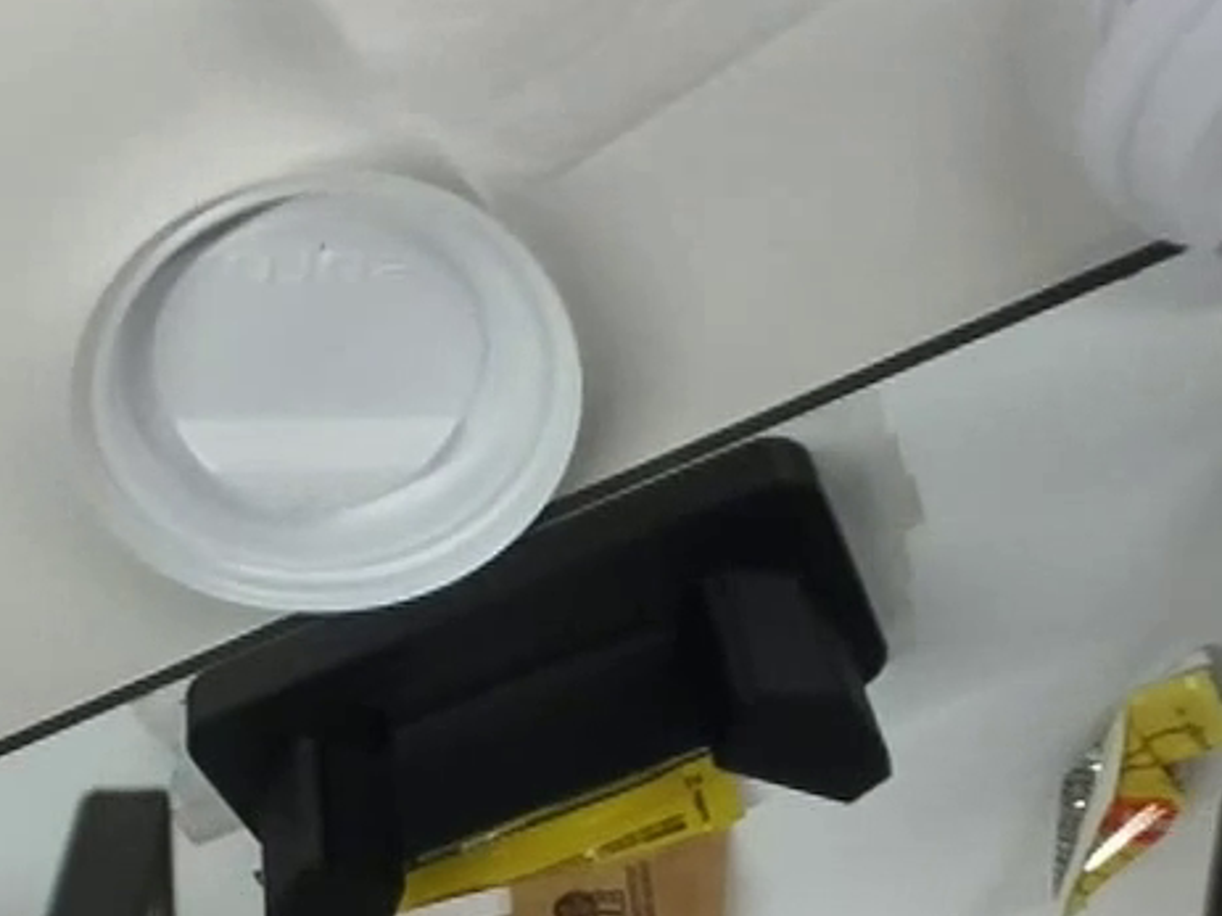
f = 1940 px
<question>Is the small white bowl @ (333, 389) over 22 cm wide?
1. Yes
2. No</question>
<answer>2. No</answer>
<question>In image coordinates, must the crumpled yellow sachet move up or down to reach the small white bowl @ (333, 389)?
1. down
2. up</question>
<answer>2. up</answer>
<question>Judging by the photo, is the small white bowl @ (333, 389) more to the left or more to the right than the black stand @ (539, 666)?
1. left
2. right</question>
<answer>1. left</answer>
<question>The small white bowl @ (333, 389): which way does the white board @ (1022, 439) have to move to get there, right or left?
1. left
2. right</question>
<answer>1. left</answer>
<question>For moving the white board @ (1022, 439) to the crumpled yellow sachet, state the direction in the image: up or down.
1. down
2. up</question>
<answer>1. down</answer>
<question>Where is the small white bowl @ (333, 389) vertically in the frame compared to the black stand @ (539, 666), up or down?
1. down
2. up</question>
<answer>2. up</answer>
